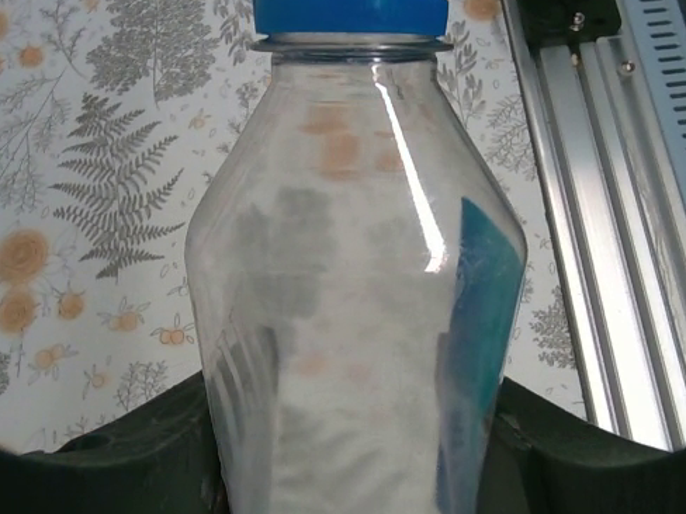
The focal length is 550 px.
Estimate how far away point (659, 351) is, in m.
0.345
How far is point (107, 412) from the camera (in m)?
0.354
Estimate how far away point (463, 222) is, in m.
0.078
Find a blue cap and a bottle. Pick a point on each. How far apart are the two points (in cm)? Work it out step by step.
Blue cap: at (298, 7), depth: about 7.2 cm
Bottle: at (354, 246), depth: about 7.4 cm
Difference in the image plane: about 3.2 cm
Depth difference = 7.4 - 7.2 = 0.2 cm
Straight-line distance = sqrt(difference in the image plane^2 + depth difference^2) = sqrt(3.2^2 + 0.2^2) = 3.2 cm
